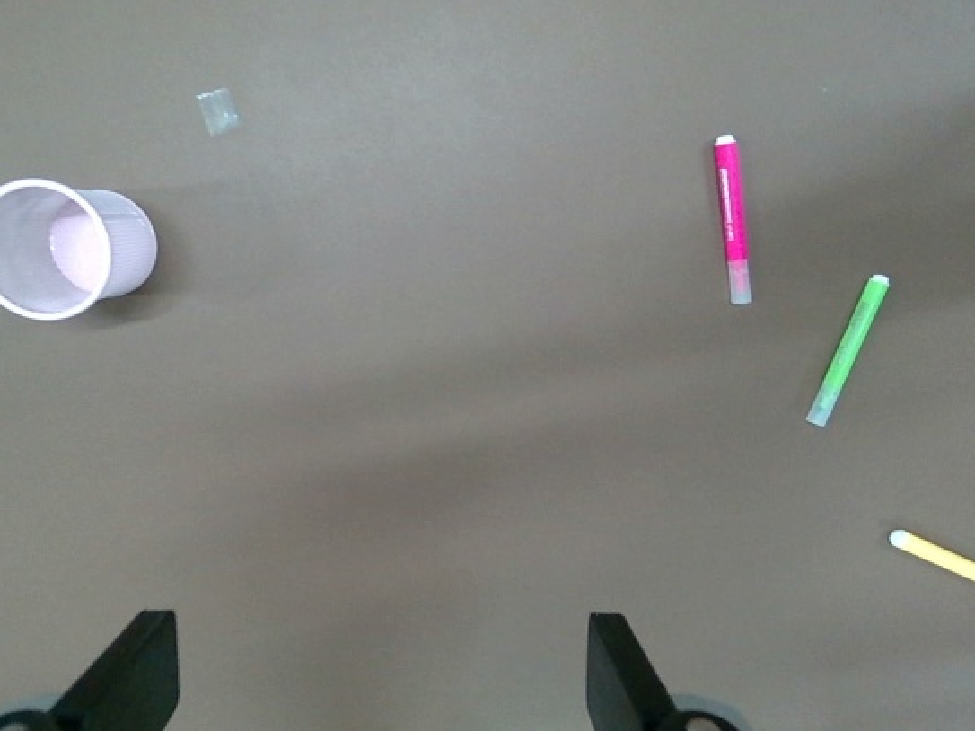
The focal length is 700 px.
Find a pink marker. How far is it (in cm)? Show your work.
Pixel: (729, 176)
Endpoints: (725, 135), (742, 305)
Size in pixels = sqrt((742 - 725)^2 + (305 - 135)^2) = 171 px
Physical size ≈ 13.1 cm
Depth = focal length * physical size / size in pixels = 700 * 13.1 / 171 = 53.6 cm
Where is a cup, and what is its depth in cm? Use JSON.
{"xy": [54, 248], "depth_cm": 51.4}
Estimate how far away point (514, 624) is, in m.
0.61
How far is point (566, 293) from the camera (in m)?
0.55
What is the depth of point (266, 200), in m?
0.53
